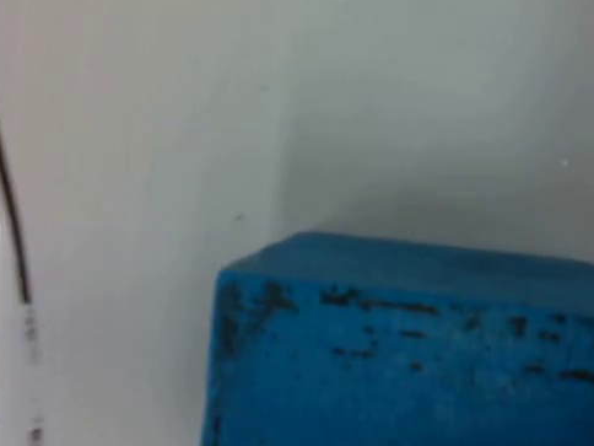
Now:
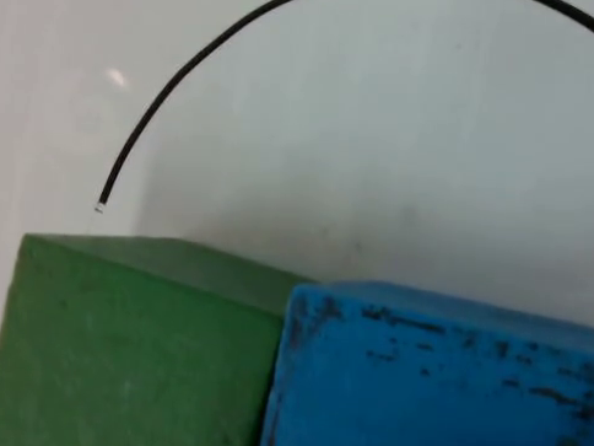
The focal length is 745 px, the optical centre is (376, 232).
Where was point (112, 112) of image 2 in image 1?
out of view
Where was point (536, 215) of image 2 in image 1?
out of view
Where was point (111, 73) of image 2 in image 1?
out of view
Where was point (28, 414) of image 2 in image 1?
out of view
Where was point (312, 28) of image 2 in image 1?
out of view
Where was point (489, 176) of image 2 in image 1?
out of view
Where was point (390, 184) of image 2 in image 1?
out of view
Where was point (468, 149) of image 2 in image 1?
out of view
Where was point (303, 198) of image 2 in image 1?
out of view
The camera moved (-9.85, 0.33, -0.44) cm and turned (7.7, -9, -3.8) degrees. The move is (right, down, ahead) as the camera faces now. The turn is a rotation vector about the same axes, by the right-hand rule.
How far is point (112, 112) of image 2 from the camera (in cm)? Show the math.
Match in image 1: out of view, so can't triangulate
Depth by eye ≈ 18.5 cm
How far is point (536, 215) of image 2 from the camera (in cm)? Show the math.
Match in image 1: out of view, so can't triangulate
Depth by eye ≈ 15.5 cm
